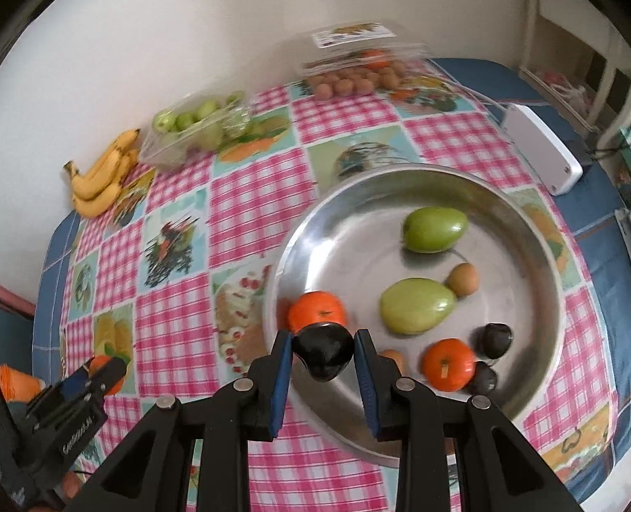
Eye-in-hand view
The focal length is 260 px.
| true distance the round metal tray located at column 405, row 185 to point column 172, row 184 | 30 cm |
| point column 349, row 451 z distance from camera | 12 cm |
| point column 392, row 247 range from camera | 20 cm |
